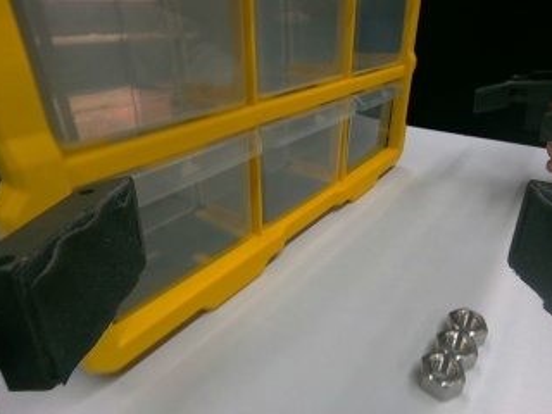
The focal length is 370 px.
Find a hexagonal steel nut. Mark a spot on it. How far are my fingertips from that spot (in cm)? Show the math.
Where the fingertips would meet: at (334, 228), depth ~ 11.2 cm
Hexagonal steel nut: at (440, 370), depth ~ 19.5 cm
Ahead = object depth - fingertip depth = 19.5 - 11.2 = 8.3 cm
Right of the fingertips ~ 6.4 cm
Down from the fingertips ~ 7.9 cm
Distance = sqrt(ahead**2 + right**2 + down**2) = sqrt(8.3**2 + 6.4**2 + 7.9**2) = 13.1 cm
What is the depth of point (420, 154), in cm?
51.3
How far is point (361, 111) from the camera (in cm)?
34.0
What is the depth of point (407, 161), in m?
0.488
